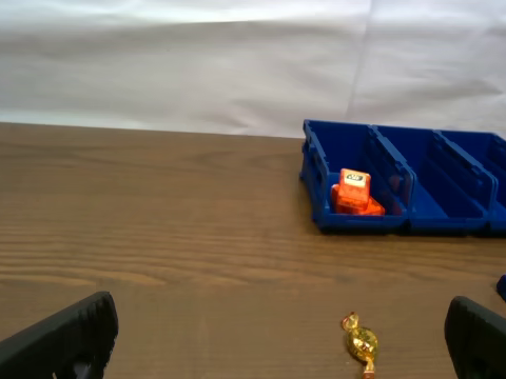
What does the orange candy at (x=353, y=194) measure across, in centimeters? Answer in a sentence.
From the image, the width of the orange candy at (x=353, y=194) is estimated at 3.5 cm.
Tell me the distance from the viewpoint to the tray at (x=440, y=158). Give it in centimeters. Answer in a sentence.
The tray at (x=440, y=158) is at a depth of 47.3 cm.
